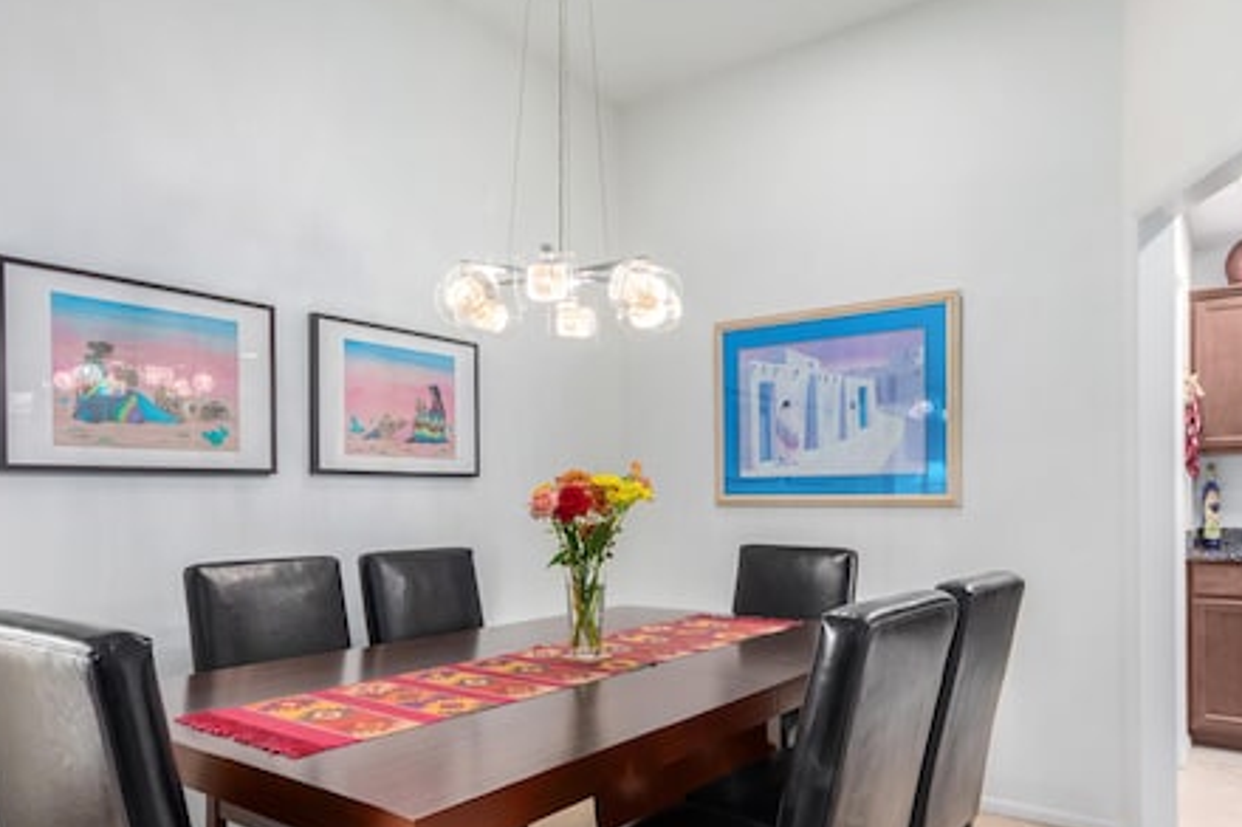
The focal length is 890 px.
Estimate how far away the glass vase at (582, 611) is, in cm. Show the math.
Edge pixels: (584, 566), (588, 658)
Physical size ≈ 23.3 cm
Size in pixels = √((588 − 584)² + (658 − 566)²) = 92 px
Depth = focal length × physical size / size in pixels = 890 × 23.3 / 92 = 225.4 cm
